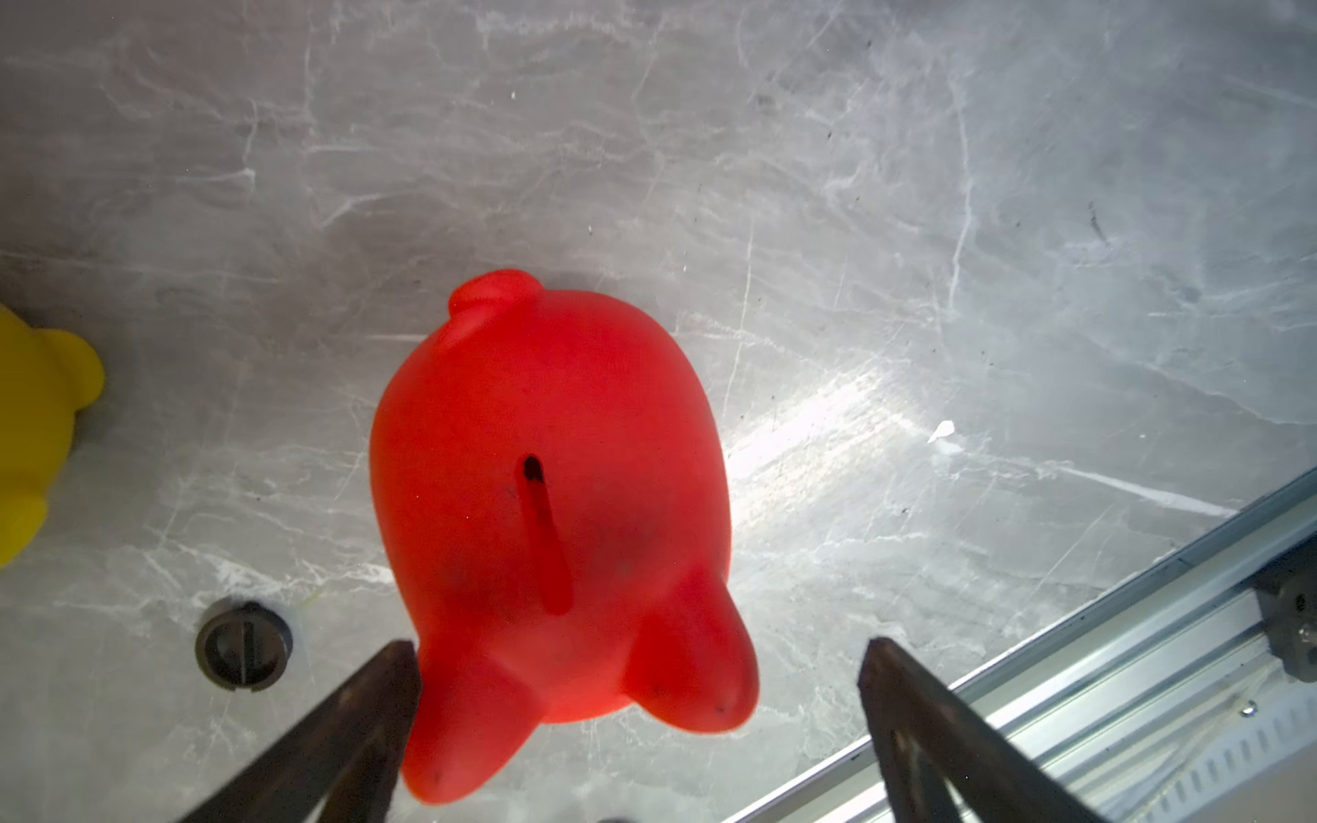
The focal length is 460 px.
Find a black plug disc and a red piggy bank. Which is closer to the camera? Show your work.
Black plug disc: pixel (244, 644), depth ≈ 19.3 cm
Red piggy bank: pixel (556, 457), depth ≈ 10.2 cm
Comparison: 10.2 < 19.3
Closer: red piggy bank
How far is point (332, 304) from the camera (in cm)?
17.9
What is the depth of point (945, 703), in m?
0.076
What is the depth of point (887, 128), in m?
0.190
